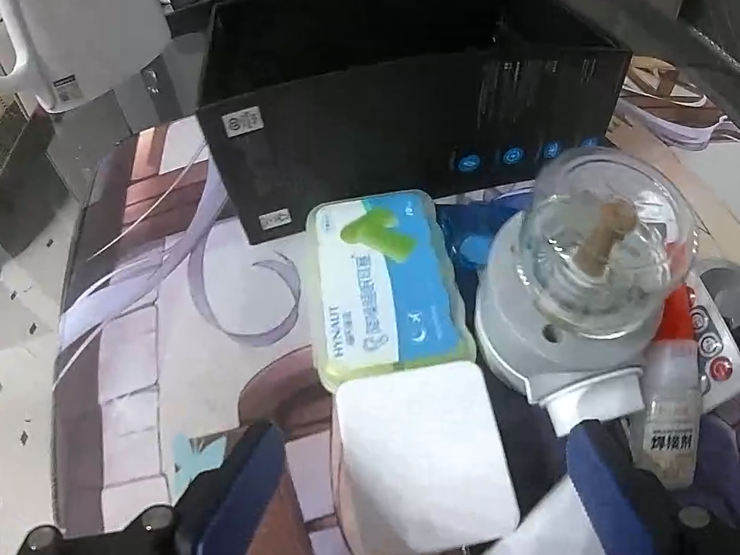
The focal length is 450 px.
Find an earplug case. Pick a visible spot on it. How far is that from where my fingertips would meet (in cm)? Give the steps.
Where the fingertips would meet: at (425, 422), depth ≈ 13.1 cm
Earplug case: at (390, 287), depth ≈ 15.2 cm
Ahead = object depth - fingertip depth = 15.2 - 13.1 = 2.1 cm
Right of the fingertips ≈ -1.2 cm
Down from the fingertips ≈ -4.1 cm
Total distance = √(ahead² + right² + down²) = √(2.1² + (-1.2)² + (-4.1)²) = 4.8 cm
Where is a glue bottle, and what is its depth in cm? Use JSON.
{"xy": [674, 404], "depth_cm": 12.6}
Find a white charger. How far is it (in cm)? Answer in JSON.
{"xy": [422, 463], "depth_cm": 11.7}
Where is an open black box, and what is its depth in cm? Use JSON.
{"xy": [408, 106], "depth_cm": 14.7}
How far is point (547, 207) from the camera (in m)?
0.099
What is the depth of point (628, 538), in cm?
7.3
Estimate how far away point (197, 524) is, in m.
0.065
